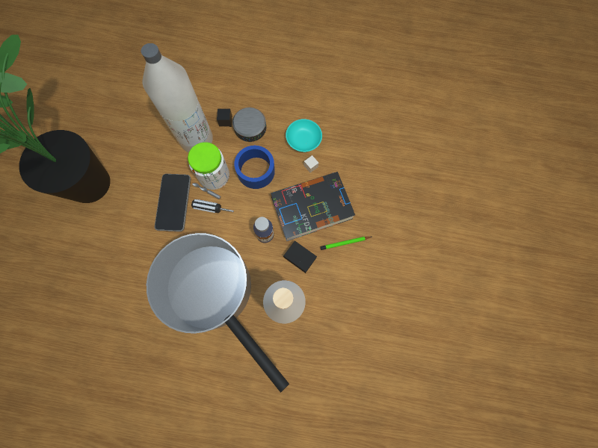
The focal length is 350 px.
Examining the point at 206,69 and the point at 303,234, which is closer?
the point at 303,234

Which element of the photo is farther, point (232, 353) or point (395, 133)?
point (395, 133)

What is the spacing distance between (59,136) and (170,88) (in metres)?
0.30

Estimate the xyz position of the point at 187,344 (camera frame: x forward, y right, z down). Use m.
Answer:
(0.781, -0.248, 0.269)

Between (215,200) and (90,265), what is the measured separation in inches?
12.79

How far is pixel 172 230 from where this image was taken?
2.753 ft

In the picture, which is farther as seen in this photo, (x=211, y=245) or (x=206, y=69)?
(x=206, y=69)

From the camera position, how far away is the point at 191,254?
82.9 cm

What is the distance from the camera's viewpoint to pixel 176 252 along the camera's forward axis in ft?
2.55

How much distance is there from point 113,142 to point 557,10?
4.372 ft

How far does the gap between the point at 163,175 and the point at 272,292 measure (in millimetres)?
466

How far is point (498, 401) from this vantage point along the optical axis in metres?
0.77

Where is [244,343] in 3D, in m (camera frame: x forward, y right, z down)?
(0.667, -0.103, 0.229)

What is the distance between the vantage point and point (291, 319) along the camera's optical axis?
24.09 inches

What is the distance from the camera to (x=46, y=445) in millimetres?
723

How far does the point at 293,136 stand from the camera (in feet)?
3.00

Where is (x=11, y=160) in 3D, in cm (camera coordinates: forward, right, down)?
(88.3, -72.5, -15.9)

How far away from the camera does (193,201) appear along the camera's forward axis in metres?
0.84

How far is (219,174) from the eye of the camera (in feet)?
2.65

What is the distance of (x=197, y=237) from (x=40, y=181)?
0.34 meters

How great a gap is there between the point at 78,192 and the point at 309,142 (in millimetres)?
552
